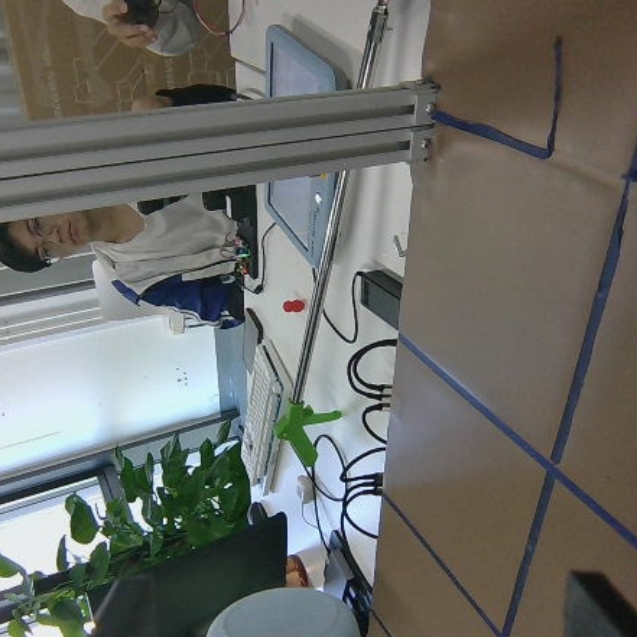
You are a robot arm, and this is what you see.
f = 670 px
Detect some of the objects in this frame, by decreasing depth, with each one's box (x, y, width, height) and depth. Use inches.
- white keyboard: [241, 341, 48, 152]; 53.1 in
- green plastic clamp: [274, 403, 68, 64]; 42.2 in
- black power adapter: [361, 269, 42, 60]; 33.4 in

